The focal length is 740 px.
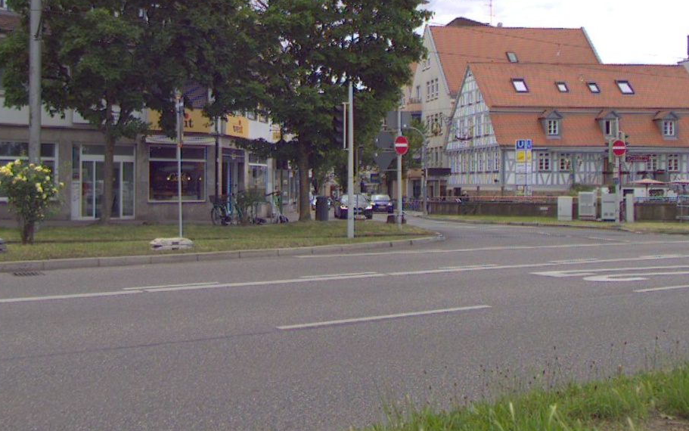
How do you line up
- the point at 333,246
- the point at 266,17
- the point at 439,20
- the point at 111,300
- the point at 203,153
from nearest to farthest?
the point at 111,300 → the point at 333,246 → the point at 266,17 → the point at 203,153 → the point at 439,20

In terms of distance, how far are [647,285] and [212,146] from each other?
22940 millimetres

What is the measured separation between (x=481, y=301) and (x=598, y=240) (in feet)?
39.9

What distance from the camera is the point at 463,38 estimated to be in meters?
76.1

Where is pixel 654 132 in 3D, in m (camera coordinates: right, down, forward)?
(23.23, -6.23, 61.13)

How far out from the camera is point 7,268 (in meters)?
11.2

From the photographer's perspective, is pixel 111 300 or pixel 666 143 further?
pixel 666 143

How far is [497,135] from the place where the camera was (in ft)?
190

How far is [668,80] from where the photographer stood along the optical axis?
65202 millimetres

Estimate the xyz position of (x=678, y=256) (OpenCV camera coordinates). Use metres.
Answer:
(6.35, 0.74, 15.77)

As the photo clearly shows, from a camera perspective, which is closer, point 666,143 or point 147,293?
point 147,293

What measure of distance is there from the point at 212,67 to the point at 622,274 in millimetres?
13936

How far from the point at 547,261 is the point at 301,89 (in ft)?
37.5

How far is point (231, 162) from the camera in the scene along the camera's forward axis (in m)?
35.1

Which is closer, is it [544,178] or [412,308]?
[412,308]

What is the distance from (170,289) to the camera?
9.51 meters

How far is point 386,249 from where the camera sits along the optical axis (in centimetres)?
1594

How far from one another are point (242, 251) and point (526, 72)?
5274 cm

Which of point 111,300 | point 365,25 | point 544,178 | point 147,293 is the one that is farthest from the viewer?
point 544,178

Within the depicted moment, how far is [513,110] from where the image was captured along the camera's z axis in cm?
5982

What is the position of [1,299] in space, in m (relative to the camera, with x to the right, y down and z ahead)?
(-4.02, 0.96, 8.32)

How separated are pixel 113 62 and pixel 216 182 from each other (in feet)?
40.7

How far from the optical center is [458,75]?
65.0m
